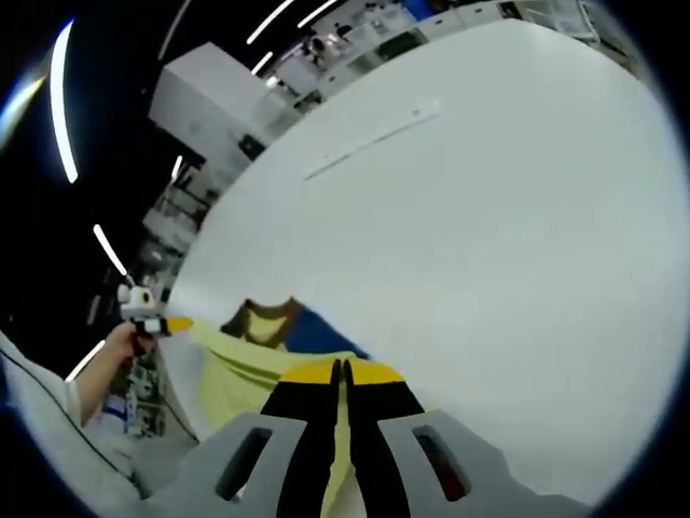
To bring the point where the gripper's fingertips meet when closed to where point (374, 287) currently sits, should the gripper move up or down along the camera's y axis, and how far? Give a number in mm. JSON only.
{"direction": "up", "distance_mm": 30}

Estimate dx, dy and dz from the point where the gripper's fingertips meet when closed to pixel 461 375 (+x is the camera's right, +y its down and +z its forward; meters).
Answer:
(0.065, 0.018, -0.010)

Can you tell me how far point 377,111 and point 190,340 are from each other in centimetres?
77.0

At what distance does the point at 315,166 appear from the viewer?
449 mm

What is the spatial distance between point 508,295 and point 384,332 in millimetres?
99

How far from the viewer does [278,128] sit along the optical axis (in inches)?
98.41

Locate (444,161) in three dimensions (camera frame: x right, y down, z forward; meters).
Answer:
(0.111, -0.106, 0.215)

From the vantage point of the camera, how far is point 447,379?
0.122 meters

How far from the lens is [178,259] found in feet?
14.744

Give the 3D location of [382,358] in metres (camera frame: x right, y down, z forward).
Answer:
(0.031, 0.077, 0.163)

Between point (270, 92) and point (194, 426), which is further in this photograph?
point (270, 92)

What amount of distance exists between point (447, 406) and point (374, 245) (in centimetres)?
16.2

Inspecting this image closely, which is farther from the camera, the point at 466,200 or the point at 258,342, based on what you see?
the point at 258,342

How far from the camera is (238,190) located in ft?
3.454

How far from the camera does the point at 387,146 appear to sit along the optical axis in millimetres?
305

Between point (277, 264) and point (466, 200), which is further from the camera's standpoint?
point (277, 264)

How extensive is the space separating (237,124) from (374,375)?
2.981 metres

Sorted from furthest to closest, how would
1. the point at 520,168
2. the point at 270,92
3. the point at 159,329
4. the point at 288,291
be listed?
the point at 270,92 > the point at 159,329 > the point at 288,291 > the point at 520,168

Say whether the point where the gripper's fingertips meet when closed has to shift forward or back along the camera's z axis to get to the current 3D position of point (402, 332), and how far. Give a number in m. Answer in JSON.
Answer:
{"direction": "forward", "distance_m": 0.035}

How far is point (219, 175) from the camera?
2.989 meters

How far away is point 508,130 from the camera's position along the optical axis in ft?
0.549

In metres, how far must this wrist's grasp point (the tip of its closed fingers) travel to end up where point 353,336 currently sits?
0.065

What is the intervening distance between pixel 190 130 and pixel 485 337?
3.593m

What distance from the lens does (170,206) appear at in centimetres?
432.3

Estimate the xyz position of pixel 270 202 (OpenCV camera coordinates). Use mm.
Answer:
(-180, -142, 543)

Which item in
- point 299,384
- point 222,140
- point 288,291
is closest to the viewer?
point 299,384

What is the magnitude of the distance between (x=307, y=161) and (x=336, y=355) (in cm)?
46.0
